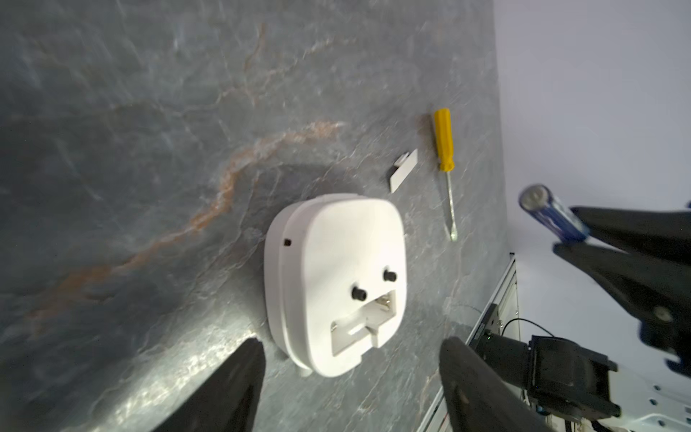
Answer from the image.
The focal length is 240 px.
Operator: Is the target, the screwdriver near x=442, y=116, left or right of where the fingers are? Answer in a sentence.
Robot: With respect to the fingers, the screwdriver near x=442, y=116 is located on the right.
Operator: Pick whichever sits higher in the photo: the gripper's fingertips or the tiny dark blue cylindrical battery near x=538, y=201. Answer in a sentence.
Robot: In the photo, the tiny dark blue cylindrical battery near x=538, y=201 appears higher than the gripper's fingertips.
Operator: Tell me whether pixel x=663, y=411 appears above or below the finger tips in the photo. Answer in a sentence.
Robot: Pixel x=663, y=411 appears below the finger tips in the photo.
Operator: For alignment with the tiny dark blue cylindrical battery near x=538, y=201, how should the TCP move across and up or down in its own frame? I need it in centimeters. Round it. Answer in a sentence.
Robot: To line the gripper up with the tiny dark blue cylindrical battery near x=538, y=201 in its own frame, it should move 9 centimeters right and 4 centimeters up.
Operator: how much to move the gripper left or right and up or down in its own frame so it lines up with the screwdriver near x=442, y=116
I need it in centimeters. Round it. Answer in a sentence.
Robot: The sideways and vertical offset from the gripper's axis to the screwdriver near x=442, y=116 is 11 centimeters right and 6 centimeters up.
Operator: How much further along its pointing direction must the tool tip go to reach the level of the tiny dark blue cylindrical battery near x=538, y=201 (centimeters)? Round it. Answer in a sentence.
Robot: The remaining forward travel before the fingers are even with the tiny dark blue cylindrical battery near x=538, y=201 is 4 centimeters.
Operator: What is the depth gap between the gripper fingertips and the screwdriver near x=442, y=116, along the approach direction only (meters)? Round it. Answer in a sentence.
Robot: The approach depth from the fingertips to the screwdriver near x=442, y=116 is about 0.23 meters.
